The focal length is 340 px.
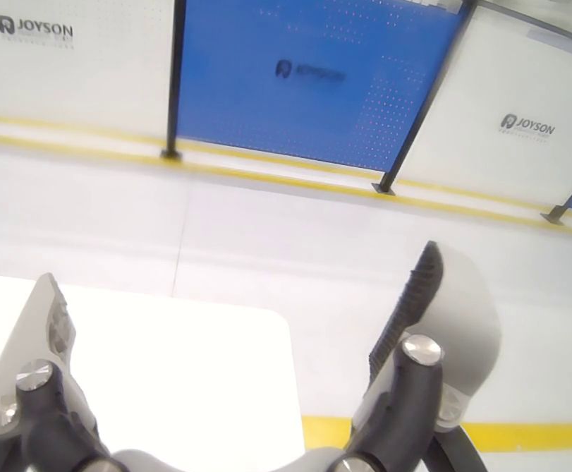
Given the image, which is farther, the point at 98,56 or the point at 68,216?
the point at 98,56

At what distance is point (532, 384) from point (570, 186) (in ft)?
6.26

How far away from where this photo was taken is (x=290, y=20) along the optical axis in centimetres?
175.4

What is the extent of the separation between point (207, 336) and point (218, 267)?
99.8cm

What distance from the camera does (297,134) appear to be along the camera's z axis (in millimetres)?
2126

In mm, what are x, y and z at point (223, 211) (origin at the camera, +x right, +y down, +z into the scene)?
(-322, -127, 1717)

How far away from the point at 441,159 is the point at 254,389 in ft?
7.68

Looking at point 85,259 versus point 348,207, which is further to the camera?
point 348,207

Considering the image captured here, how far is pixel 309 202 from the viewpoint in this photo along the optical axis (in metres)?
1.97

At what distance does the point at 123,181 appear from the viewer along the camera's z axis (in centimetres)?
169.2

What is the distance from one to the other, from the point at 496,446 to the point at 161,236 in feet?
4.80

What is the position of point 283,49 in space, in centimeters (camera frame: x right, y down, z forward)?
(-1.4, -98.5, 183.2)

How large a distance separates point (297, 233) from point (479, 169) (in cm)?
151.0

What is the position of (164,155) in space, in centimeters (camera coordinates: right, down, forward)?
(-72.5, -48.5, 197.7)

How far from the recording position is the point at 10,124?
5.989 ft

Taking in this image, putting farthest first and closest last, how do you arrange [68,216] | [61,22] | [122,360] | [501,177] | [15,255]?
[501,177]
[61,22]
[68,216]
[15,255]
[122,360]

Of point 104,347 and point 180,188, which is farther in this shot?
point 180,188

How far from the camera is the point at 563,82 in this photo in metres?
2.14

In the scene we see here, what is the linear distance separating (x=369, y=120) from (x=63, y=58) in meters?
1.76

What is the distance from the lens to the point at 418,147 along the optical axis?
2.30 meters

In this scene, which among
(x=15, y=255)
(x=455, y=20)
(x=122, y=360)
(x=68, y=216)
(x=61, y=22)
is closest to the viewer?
(x=122, y=360)

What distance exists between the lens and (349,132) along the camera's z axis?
2.16 m

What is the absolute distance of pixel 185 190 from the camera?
177.0 cm
